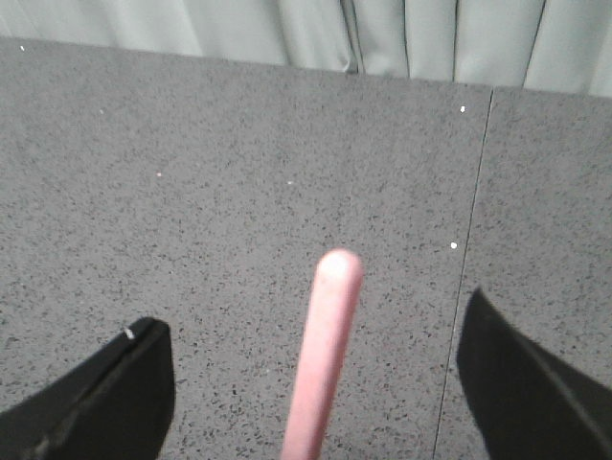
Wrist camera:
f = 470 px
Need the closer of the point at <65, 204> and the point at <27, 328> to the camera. the point at <27, 328>
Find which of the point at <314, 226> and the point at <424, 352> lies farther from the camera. the point at <314, 226>
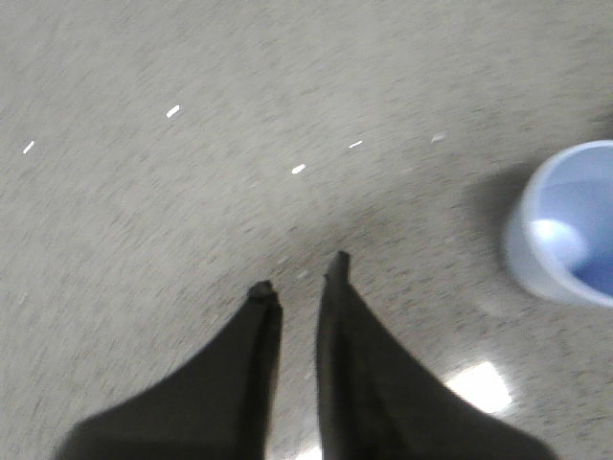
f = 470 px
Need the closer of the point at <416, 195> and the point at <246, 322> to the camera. the point at <246, 322>
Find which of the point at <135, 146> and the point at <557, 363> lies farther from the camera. the point at <135, 146>
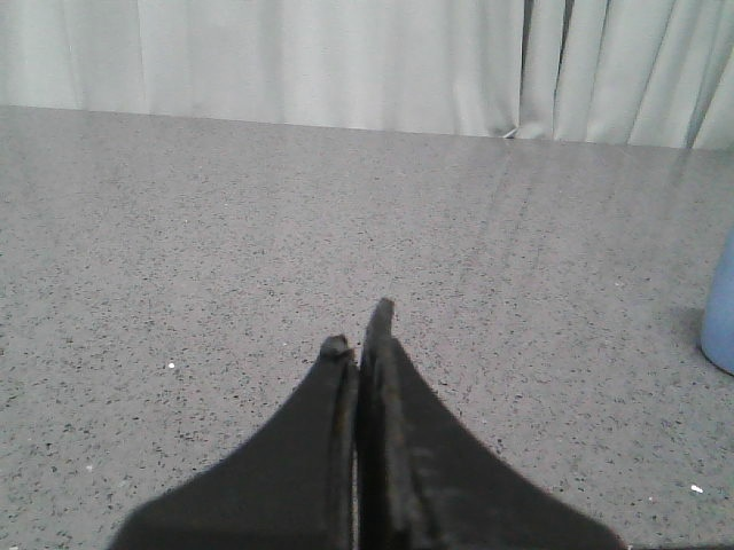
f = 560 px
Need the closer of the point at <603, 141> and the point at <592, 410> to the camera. the point at <592, 410>
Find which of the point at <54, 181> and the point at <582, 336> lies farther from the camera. the point at <54, 181>
